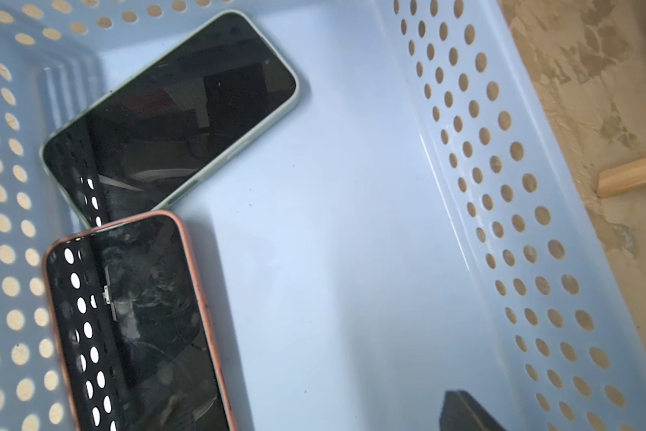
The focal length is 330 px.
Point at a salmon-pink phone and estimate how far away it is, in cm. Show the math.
Position in the image: (121, 274)
Opposite edges: (70, 392), (217, 355)
Span in the image = sqrt((217 - 70)^2 + (392 - 355)^2) = 152 px
Real span ≈ 7.7 cm
Depth = focal length * real span / span in the image = 330 * 7.7 / 152 = 16.7 cm
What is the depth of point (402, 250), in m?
0.211
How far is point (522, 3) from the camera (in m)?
0.259
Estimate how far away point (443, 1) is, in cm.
18.2
